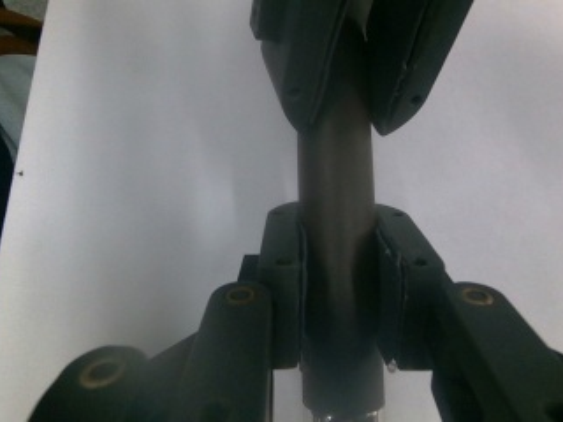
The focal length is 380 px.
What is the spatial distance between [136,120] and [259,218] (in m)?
0.06

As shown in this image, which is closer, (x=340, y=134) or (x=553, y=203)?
(x=340, y=134)

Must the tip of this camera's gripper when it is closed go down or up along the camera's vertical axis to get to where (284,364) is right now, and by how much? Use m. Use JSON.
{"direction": "down", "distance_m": 0.022}

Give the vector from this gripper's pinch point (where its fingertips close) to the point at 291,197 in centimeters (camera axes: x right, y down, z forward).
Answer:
(-1.1, -1.2, 3.7)

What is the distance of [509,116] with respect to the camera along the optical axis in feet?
0.57

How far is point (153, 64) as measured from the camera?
0.16 meters

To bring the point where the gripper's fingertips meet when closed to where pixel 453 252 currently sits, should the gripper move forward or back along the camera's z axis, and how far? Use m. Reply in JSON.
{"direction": "forward", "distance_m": 0.035}

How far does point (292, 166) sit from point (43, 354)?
0.345 feet

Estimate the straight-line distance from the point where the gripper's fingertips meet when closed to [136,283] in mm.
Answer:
69

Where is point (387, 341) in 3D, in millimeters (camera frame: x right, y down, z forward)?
(21, 26, 75)

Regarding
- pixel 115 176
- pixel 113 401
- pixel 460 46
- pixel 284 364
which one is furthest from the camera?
pixel 460 46

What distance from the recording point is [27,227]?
0.13 m

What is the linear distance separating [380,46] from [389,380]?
104mm

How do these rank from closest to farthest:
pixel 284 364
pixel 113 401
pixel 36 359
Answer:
pixel 113 401, pixel 284 364, pixel 36 359

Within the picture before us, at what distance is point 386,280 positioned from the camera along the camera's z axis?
7.7 cm

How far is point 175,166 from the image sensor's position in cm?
14.8

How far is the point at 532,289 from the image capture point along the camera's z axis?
0.472ft

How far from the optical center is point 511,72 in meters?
0.18

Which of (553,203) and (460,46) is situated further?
(460,46)

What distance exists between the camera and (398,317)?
0.07 m

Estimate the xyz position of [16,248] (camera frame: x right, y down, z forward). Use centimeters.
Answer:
(-8.8, 1.3, 13.1)

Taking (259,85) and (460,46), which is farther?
(460,46)

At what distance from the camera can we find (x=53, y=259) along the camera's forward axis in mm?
131

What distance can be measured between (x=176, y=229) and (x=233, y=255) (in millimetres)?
22

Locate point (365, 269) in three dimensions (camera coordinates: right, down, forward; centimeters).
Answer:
(1.8, 1.2, 8.0)

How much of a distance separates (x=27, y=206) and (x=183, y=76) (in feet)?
0.26

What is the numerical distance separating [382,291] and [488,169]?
113 millimetres
